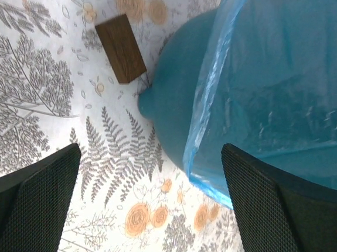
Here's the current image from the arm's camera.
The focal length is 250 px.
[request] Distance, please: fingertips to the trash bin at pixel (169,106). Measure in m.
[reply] 0.100m, roughly.
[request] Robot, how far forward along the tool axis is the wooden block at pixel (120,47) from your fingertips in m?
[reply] 0.113m or so.
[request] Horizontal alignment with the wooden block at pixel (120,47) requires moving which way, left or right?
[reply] Looks like left.
